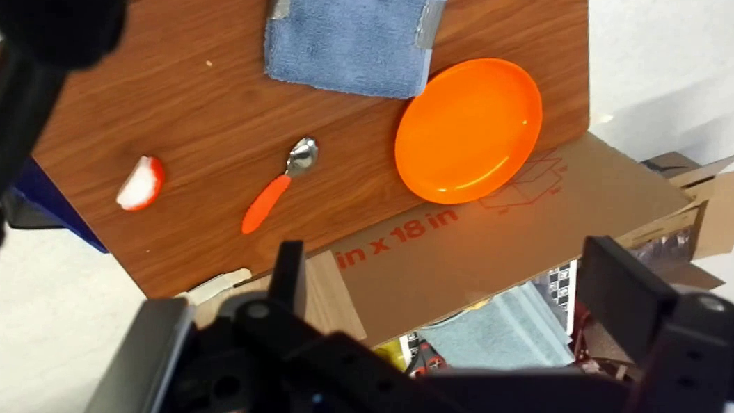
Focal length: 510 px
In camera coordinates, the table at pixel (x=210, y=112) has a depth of 498 millimetres.
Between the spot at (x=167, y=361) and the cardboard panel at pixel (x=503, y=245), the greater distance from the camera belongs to the cardboard panel at pixel (x=503, y=245).
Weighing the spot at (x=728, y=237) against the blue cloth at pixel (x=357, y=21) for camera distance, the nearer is the blue cloth at pixel (x=357, y=21).
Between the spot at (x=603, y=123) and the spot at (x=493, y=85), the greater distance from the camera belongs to the spot at (x=603, y=123).
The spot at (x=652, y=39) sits 1447 millimetres from the camera.
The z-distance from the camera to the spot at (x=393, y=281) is 558 millimetres.
